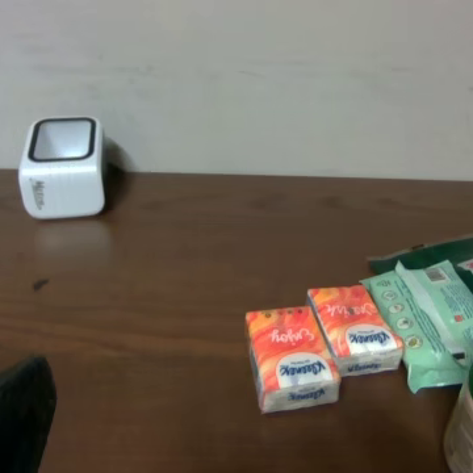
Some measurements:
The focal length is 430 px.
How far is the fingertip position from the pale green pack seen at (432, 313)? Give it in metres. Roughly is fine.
That's about 0.27 metres.
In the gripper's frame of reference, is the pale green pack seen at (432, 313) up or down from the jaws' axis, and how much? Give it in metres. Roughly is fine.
You'd move 0.12 metres down.
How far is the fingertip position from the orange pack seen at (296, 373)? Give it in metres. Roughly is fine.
That's about 0.19 metres.
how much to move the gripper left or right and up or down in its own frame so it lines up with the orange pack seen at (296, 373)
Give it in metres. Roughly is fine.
Shift 0.02 metres right and 0.13 metres down.
